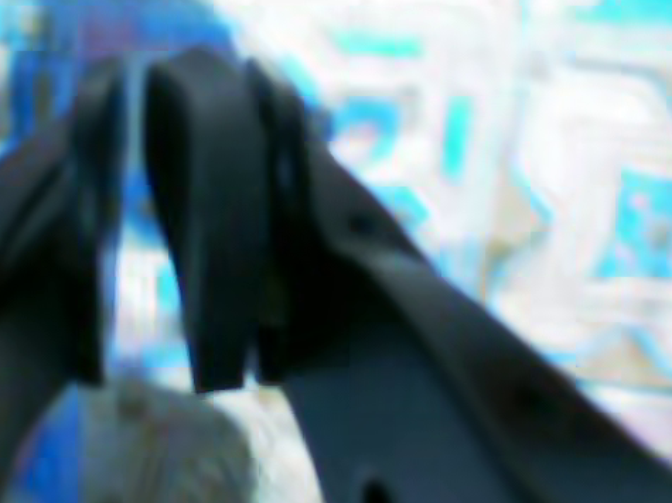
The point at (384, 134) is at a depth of 17.2 cm.
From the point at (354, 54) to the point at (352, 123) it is 1.5 cm.
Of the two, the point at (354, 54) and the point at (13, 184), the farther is the point at (354, 54).
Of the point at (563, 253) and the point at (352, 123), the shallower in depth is the point at (352, 123).
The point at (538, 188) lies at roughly 18.8 cm from the camera.
